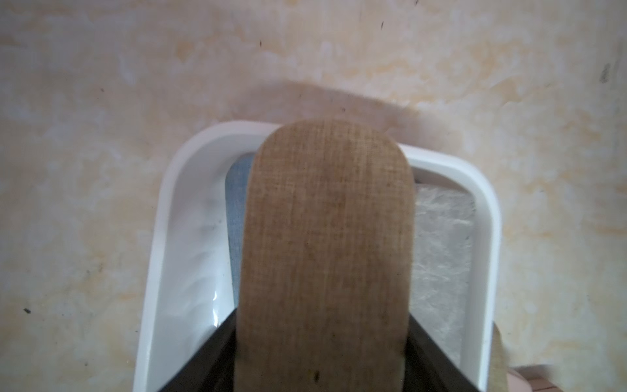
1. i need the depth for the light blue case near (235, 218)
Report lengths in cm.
The depth is 17.8cm.
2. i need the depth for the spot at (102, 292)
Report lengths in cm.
The depth is 19.7cm.
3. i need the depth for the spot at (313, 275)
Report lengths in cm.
The depth is 6.9cm.
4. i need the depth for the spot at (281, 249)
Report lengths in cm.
The depth is 7.1cm.
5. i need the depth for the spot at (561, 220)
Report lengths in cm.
The depth is 27.0cm.
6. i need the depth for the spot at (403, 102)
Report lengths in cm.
The depth is 23.8cm.
